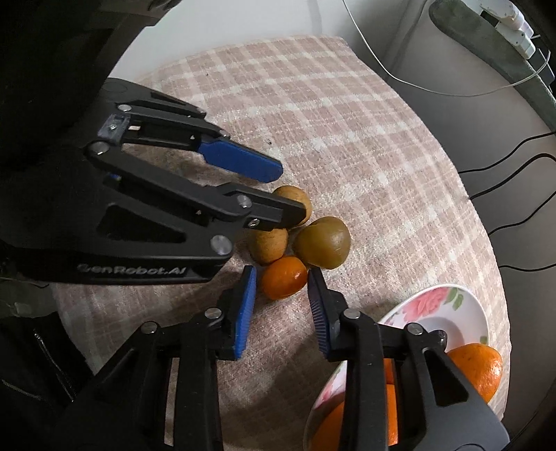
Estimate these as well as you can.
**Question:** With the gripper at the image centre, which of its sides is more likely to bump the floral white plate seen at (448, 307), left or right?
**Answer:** right

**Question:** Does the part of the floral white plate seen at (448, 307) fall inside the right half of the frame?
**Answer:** yes

